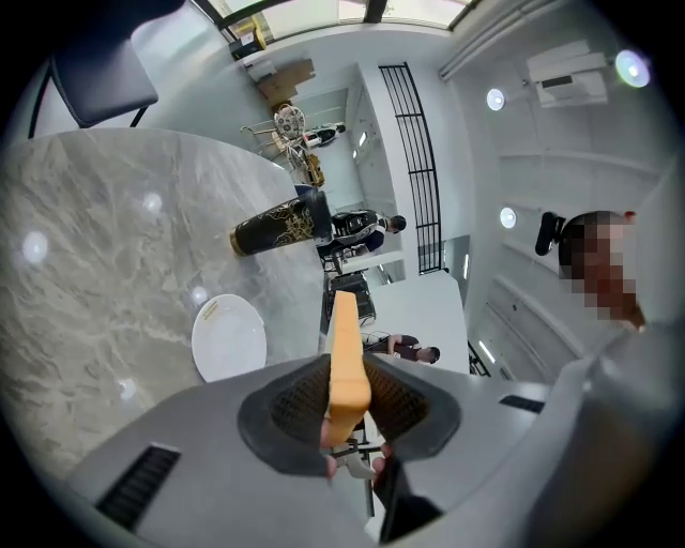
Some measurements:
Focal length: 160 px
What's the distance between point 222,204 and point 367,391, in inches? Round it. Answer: Around 14 inches, point to point.
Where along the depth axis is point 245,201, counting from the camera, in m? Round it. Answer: Roughly 0.34 meters from the viewpoint.
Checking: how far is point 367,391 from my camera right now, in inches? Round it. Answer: Estimated at 3 inches.
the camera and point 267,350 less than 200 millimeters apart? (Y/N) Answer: N
